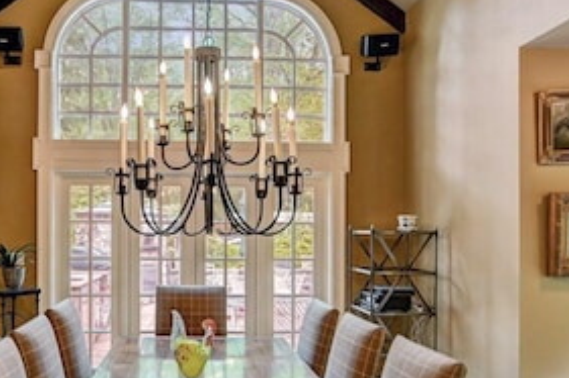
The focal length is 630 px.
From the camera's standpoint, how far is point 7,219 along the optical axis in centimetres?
471

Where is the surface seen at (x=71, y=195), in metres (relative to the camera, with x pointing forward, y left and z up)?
(4.85, 1.72, -0.05)

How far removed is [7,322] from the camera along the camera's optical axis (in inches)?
180

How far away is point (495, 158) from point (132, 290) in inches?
110

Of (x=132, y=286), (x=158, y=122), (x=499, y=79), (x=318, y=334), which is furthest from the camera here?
(x=132, y=286)

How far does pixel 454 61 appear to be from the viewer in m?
4.61

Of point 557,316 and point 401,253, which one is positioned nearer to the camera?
point 557,316

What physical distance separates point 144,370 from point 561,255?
2.42m

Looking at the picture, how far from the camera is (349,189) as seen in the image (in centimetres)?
529

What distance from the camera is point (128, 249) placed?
16.1 ft

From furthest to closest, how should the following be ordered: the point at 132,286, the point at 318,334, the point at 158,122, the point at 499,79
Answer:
the point at 132,286 → the point at 499,79 → the point at 318,334 → the point at 158,122

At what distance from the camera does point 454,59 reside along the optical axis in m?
4.61

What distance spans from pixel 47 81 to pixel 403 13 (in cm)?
296

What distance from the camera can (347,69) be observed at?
529 cm

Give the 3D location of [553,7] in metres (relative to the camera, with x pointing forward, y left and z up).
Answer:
(3.50, -1.35, 0.93)

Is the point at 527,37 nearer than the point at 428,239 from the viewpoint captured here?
Yes

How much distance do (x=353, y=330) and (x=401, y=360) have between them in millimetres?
613

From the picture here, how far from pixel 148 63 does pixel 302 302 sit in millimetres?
2325

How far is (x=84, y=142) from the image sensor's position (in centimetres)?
481

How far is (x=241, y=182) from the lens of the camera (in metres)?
5.08

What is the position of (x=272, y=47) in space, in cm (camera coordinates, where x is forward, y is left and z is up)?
(531, 13, 117)

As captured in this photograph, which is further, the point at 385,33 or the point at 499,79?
the point at 385,33

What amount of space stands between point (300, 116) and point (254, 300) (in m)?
1.56
